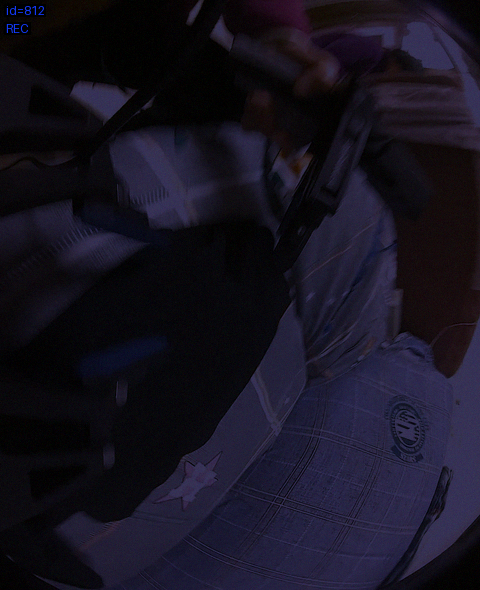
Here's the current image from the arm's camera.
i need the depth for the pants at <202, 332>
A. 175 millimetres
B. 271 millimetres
A
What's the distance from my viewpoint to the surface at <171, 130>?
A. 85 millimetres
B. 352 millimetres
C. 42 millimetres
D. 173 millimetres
D
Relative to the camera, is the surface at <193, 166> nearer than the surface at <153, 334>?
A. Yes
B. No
B
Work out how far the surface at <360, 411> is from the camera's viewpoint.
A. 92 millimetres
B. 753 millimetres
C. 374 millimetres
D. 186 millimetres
C
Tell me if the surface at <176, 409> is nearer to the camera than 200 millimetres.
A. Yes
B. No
A
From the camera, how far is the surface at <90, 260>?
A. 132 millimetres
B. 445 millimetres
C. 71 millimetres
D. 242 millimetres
A
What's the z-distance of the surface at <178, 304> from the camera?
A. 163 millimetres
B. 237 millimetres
A
